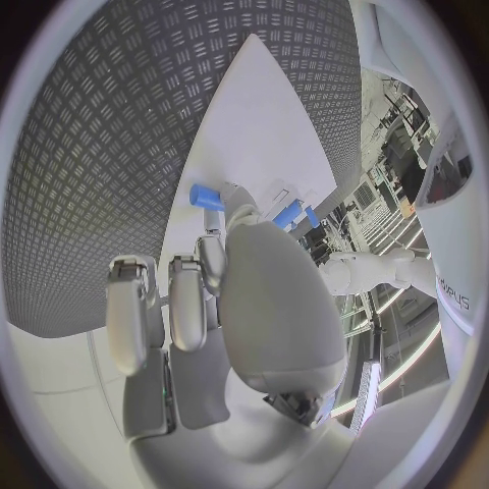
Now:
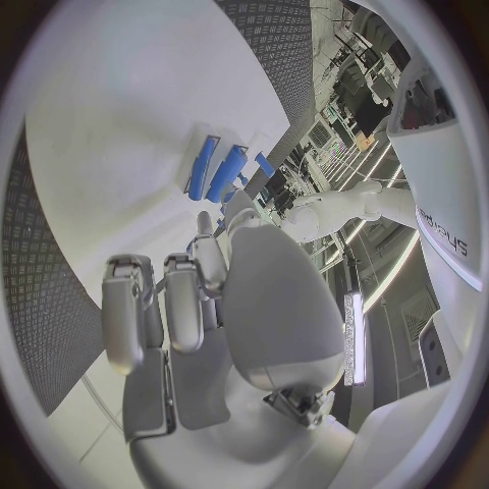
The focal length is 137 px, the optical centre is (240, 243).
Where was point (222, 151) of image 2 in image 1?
[286, 200]
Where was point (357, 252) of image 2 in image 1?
[385, 323]
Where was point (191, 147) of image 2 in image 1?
[268, 191]
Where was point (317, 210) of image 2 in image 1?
[350, 267]
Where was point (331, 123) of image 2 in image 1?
[377, 185]
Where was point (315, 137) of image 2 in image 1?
[360, 196]
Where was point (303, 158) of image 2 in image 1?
[345, 216]
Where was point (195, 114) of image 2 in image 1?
[276, 171]
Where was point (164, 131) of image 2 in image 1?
[257, 176]
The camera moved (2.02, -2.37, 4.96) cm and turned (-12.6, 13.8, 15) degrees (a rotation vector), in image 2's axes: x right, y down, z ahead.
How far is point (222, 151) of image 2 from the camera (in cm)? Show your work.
In image 1: (286, 200)
Lens distortion: too large to triangulate
Depth by eye ~ 12.6 cm
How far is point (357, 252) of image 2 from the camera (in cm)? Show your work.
In image 1: (385, 323)
Lens distortion: too large to triangulate
Depth by eye ~ 230.3 cm
